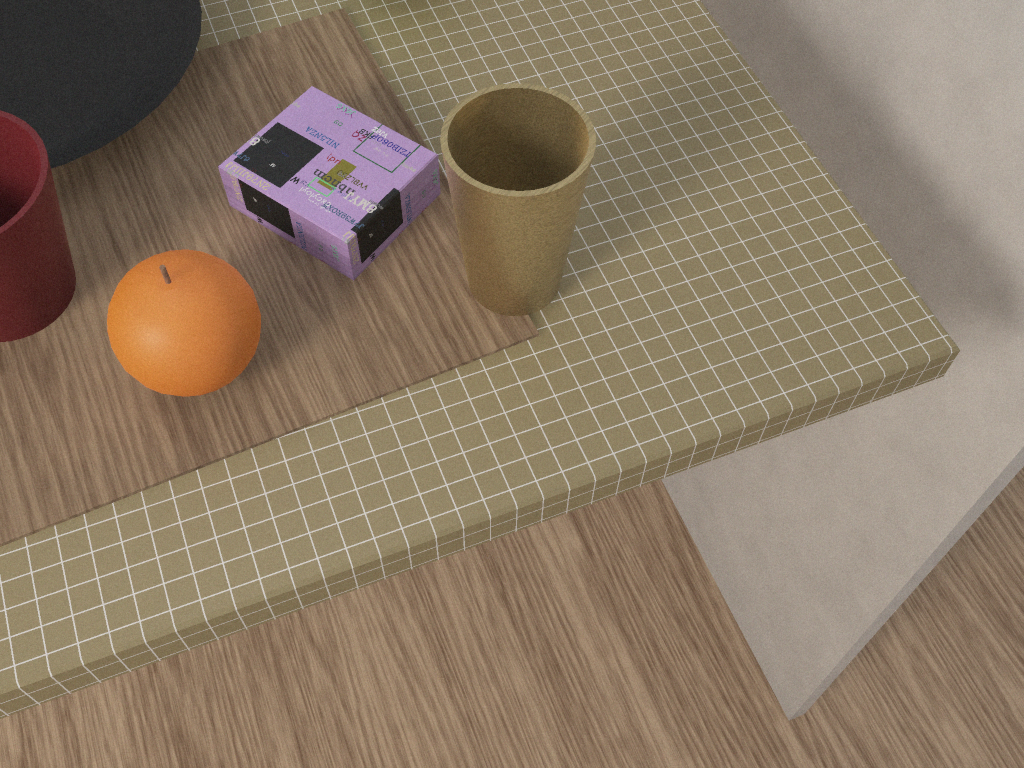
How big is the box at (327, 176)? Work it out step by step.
Actual size ≈ 8.9 cm
Endpoints: (257, 133), (408, 225)
Size in the image = √((408 − 257)² + (225 − 133)²) = 177 px
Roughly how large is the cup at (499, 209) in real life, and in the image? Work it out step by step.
Actual size ≈ 10.6 cm
Endpoints: (476, 299), (532, 84)
Size in the image = √((532 − 476)² + (299 − 84)²) = 222 px
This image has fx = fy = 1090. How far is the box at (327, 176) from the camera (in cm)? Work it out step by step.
Distance from the camera = focal length × actual size ÷ size in the image = 1090 × 8.9 ÷ 177 = 54.8 cm
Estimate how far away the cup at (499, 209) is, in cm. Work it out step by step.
Distance from the camera = focal length × actual size ÷ size in the image = 1090 × 10.6 ÷ 222 = 52.0 cm
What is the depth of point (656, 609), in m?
1.27
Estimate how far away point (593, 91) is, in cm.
61.7
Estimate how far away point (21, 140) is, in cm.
49.2
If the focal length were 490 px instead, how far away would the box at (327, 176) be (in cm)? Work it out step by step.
Distance from the camera = focal length × actual size ÷ size in the image = 490 × 8.9 ÷ 177 = 24.6 cm
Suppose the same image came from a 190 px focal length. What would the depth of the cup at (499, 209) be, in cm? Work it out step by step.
Distance from the camera = focal length × actual size ÷ size in the image = 190 × 10.6 ÷ 222 = 9.1 cm
